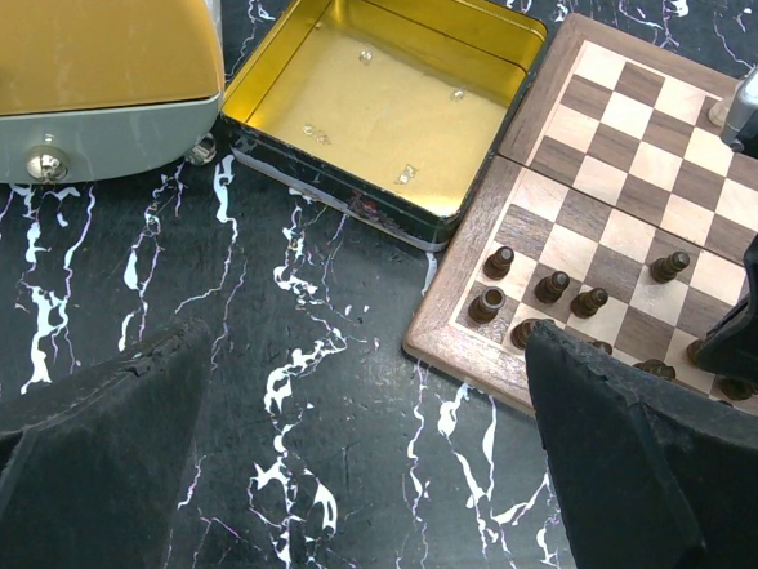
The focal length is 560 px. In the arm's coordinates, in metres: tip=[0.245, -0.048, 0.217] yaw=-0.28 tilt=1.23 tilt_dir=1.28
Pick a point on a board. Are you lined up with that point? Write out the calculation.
Board: pixel (619, 187)
Spot straight below the gripper: (358, 408)
Error right in the image ≈ 0.172 m
Error up in the image ≈ 0.141 m
Image right, in the arm's axes = (cos(yaw), sin(yaw)) = (cos(-0.28), sin(-0.28)) = (0.961, -0.276)
Image up, in the arm's axes = (-sin(yaw), cos(yaw)) = (0.276, 0.961)
Move = error right · image right + error up · image up = 0.172 · (0.961, -0.276) + 0.141 · (0.276, 0.961) = (0.204, 0.088) m
Goal = tip + move = (0.245, -0.048) + (0.204, 0.088) = (0.449, 0.040) m
Length of the move = √(0.204² + 0.088²) = 0.222 m
Lined up (within 0.02 m)? 0.222 ≥ 0.02, so no
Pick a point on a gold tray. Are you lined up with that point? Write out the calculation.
Gold tray: pixel (379, 79)
Spot straight below the gripper: (358, 408)
Error right in the image ≈ 0.012 m
Error up in the image ≈ 0.240 m
Image right, in the arm's axes = (cos(yaw), sin(yaw)) = (cos(-0.28), sin(-0.28)) = (0.961, -0.276)
Image up, in the arm's axes = (-sin(yaw), cos(yaw)) = (0.276, 0.961)
Move = error right · image right + error up · image up = 0.012 · (0.961, -0.276) + 0.240 · (0.276, 0.961) = (0.078, 0.227) m
Goal = tip + move = (0.245, -0.048) + (0.078, 0.227) = (0.323, 0.179) m
Length of the move = √(0.078² + 0.227²) = 0.240 m
Lined up (within 0.02 m)? 0.240 ≥ 0.02, so no
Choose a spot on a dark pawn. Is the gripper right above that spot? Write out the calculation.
Dark pawn: pixel (668, 265)
Spot straight below the gripper: (358, 408)
Error right in the image ≈ 0.186 m
Error up in the image ≈ 0.081 m
Image right, in the arm's axes = (cos(yaw), sin(yaw)) = (cos(-0.28), sin(-0.28)) = (0.961, -0.276)
Image up, in the arm's axes = (-sin(yaw), cos(yaw)) = (0.276, 0.961)
Move = error right · image right + error up · image up = 0.186 · (0.961, -0.276) + 0.081 · (0.276, 0.961) = (0.201, 0.027) m
Goal = tip + move = (0.245, -0.048) + (0.201, 0.027) = (0.446, -0.021) m
Length of the move = √(0.201² + 0.027²) = 0.203 m
Lined up (within 0.02 m)? 0.203 ≥ 0.02, so no
